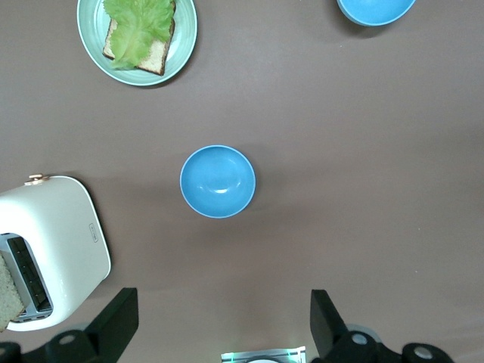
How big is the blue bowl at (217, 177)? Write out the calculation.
Actual size ≈ 13.6 cm
Edges: (180, 181), (255, 181)
Size in the image = 255 − 180 = 75 px
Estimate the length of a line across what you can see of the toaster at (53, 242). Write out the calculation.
Actual size ≈ 25.5 cm
Edges: (48, 176), (61, 321)
Size in the image = √((61 − 48)² + (321 − 176)²) = 146 px
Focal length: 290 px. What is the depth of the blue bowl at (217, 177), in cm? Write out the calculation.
Depth = focal length × actual size ÷ size in the image = 290 × 13.6 ÷ 75 = 52.6 cm
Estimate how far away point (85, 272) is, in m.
0.518
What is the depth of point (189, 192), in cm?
54.5
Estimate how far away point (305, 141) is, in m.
0.558
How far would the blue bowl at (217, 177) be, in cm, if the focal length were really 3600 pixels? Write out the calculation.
Depth = focal length × actual size ÷ size in the image = 3600 × 13.6 ÷ 75 = 652.8 cm
